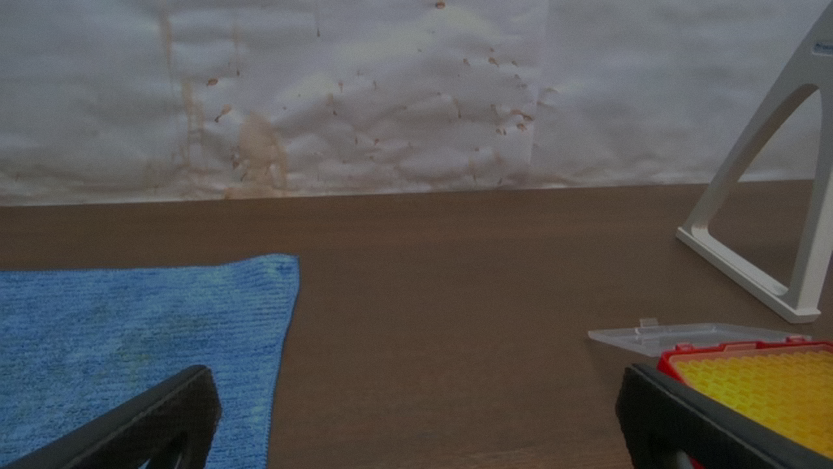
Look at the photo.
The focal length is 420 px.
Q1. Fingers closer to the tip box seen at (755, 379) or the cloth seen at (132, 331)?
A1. The tip box.

